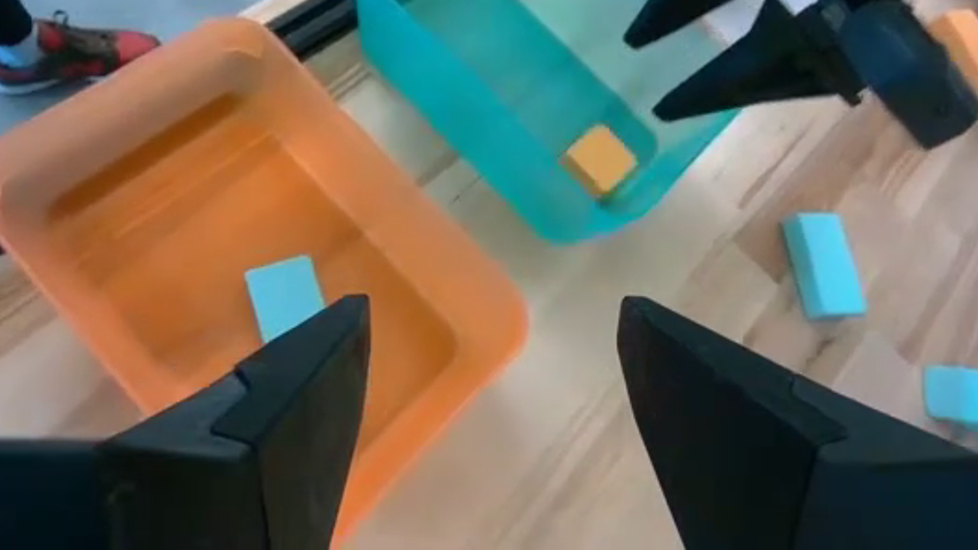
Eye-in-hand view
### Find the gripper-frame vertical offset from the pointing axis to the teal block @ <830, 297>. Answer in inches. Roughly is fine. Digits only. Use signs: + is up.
-4

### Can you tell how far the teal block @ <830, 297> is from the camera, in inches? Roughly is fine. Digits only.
13

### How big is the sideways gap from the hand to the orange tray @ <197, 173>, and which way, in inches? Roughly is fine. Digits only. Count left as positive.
5

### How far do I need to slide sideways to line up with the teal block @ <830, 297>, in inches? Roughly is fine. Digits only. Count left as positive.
-8

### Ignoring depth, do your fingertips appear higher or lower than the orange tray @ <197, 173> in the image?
lower

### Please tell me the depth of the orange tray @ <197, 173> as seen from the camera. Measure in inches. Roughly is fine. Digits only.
11

